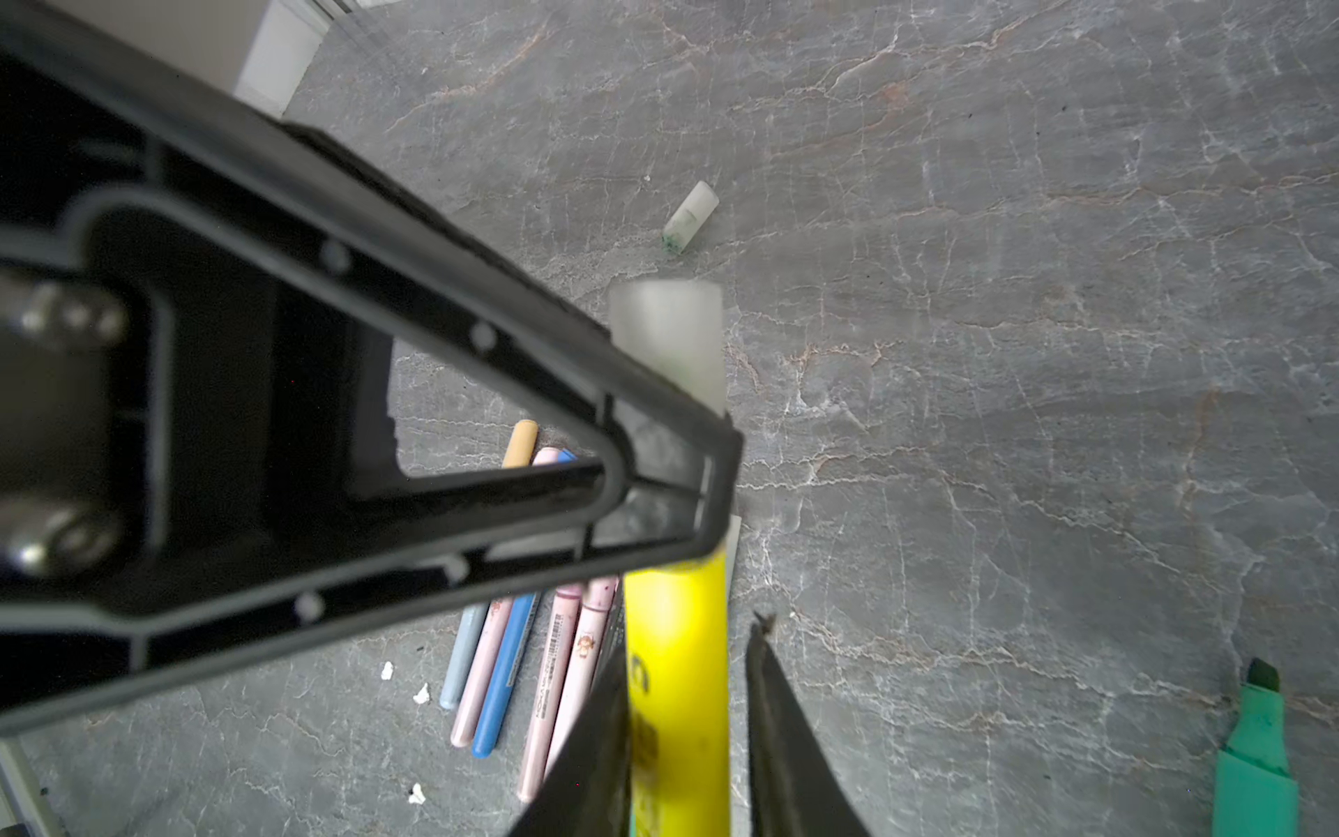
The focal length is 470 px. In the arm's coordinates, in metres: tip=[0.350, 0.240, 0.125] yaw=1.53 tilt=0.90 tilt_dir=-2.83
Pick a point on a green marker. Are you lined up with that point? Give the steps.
Green marker: pixel (1243, 768)
Where the gripper would land if it went straight down: (792, 632)
Gap right in the picture ≈ 0.123 m
Gap up in the picture ≈ -0.030 m
Picture right, in the arm's axes = (cos(yaw), sin(yaw)) = (cos(1.53), sin(1.53)) = (0.041, 0.999)
Picture up, in the arm's axes = (-sin(yaw), cos(yaw)) = (-0.999, 0.041)
Move = gap right × picture right + gap up × picture up = 0.123 × (0.041, 0.999) + (-0.030) × (-0.999, 0.041) = (0.035, 0.122) m
Goal = tip + move = (0.350, 0.240) + (0.035, 0.122) = (0.385, 0.362) m
Distance to move = √(0.035² + 0.122²) = 0.127 m
Lined up (within 0.02 m)? 0.127 ≥ 0.02, so no
